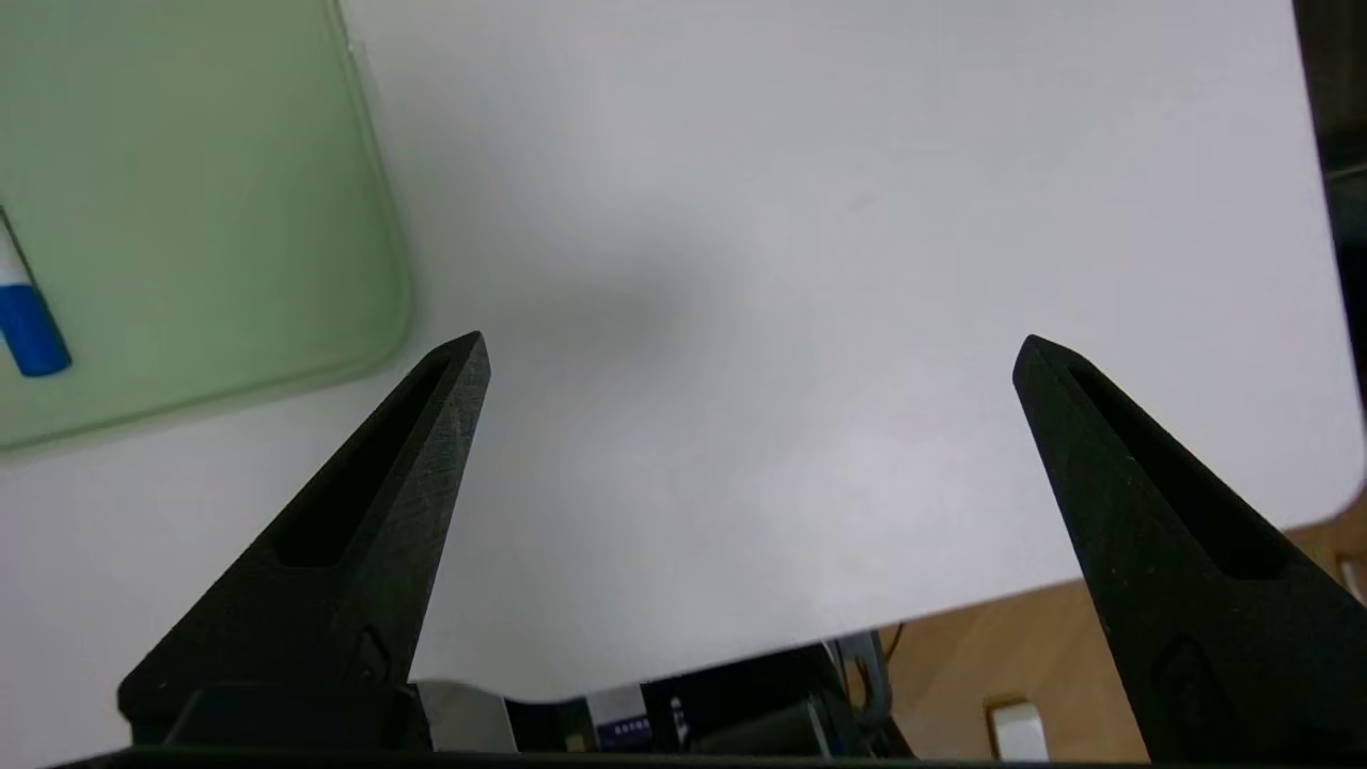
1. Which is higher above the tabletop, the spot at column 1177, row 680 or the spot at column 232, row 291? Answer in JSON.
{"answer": "spot at column 1177, row 680"}
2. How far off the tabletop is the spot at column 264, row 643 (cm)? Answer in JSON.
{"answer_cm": 24.8}
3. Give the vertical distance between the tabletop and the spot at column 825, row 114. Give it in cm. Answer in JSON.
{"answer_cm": 0.0}
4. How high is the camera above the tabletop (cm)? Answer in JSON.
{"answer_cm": 31.1}
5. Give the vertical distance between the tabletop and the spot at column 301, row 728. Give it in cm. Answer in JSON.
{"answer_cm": 25.7}
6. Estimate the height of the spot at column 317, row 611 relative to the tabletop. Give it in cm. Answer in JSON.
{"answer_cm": 24.4}
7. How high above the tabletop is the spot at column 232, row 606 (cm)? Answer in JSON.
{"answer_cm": 24.4}
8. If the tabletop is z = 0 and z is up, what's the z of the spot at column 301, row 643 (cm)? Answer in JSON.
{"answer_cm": 24.7}
